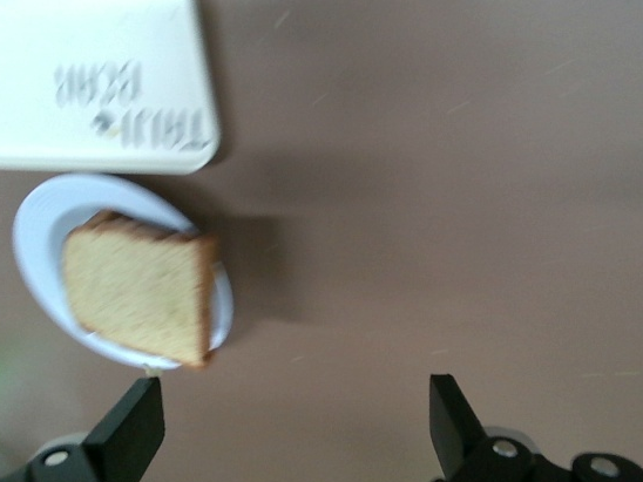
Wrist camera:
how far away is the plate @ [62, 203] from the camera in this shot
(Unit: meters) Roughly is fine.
0.40

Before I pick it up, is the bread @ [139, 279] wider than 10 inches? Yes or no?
No

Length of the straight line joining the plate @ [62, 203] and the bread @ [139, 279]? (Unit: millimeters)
103

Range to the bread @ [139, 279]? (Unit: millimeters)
383

